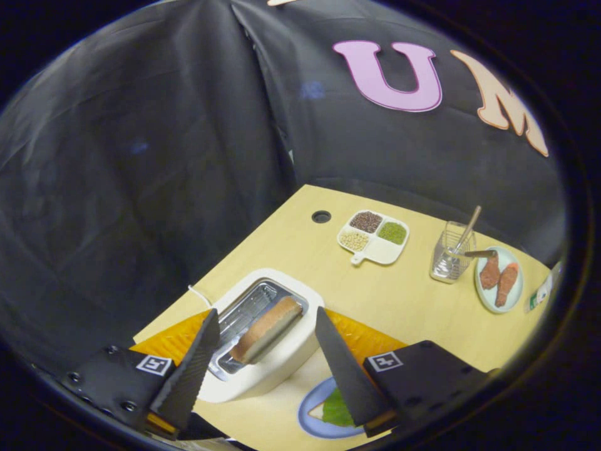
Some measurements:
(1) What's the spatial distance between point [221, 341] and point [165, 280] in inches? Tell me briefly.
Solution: About 20.9 inches.
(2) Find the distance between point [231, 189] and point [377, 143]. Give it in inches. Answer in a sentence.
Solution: The distance is about 21.2 inches.
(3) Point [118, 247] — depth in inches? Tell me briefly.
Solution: 16.2 inches.
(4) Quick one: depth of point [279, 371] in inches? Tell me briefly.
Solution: Depth: 6.9 inches.
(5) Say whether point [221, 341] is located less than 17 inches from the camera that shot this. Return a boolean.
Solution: True
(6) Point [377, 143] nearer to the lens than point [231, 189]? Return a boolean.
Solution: True
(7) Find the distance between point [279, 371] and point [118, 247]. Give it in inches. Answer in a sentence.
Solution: They're about 22.3 inches apart.
